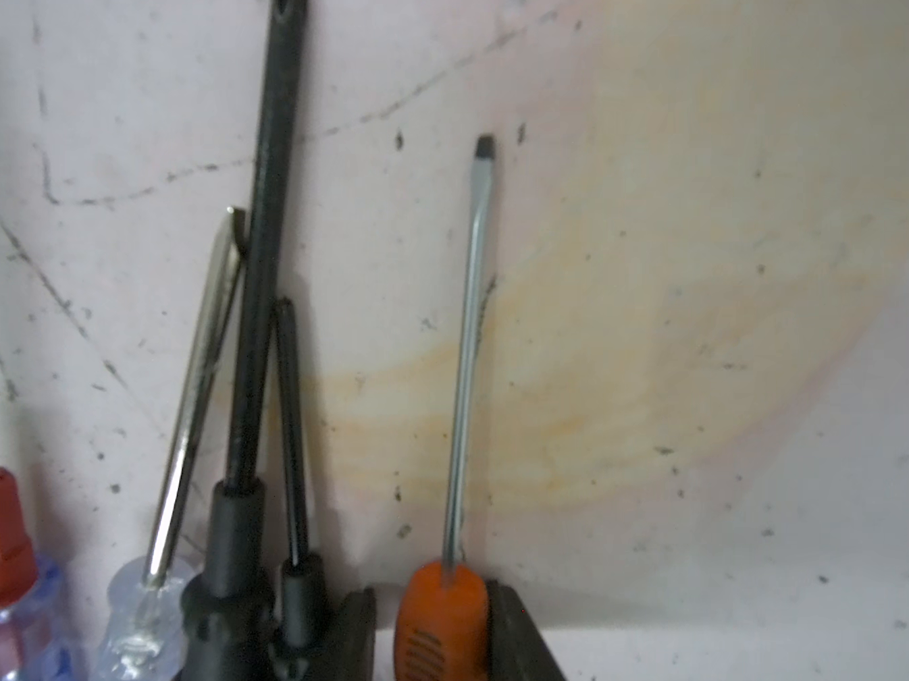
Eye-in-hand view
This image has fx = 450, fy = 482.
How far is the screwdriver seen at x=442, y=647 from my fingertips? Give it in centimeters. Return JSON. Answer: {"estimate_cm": 1.5}
